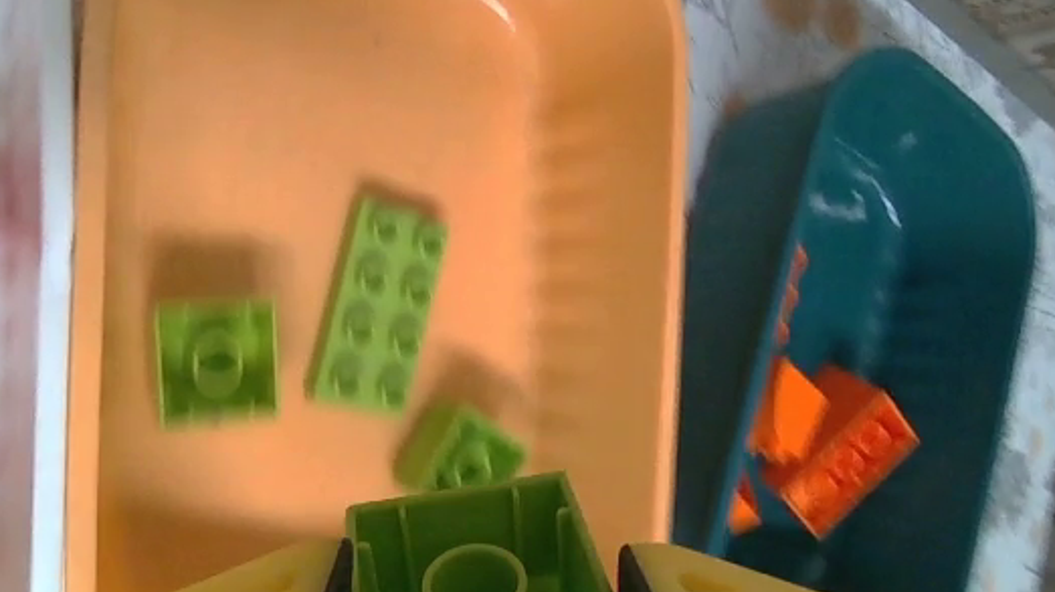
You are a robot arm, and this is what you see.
Query: Hey, how wide's the green brick at pixel [389, 271]? (in cm)
Result: 3.1 cm.
Query: Can u tell how long the green brick at pixel [389, 271] is
(in cm)
Result: 6.4 cm.
Query: How wide must the gripper open to fit around the green lego at pixel [217, 346]? (in cm)
Result: 3.0 cm.
Query: What's the distance from my viewpoint to the teal bin at pixel [878, 170]? (in cm)
Result: 37.6 cm.
Query: what depth is the green brick at pixel [389, 271] at
(in cm)
Result: 24.6 cm.
Query: how far is it the teal bin at pixel [878, 170] to the green lego at pixel [217, 346]
(in cm)
Result: 31.9 cm.
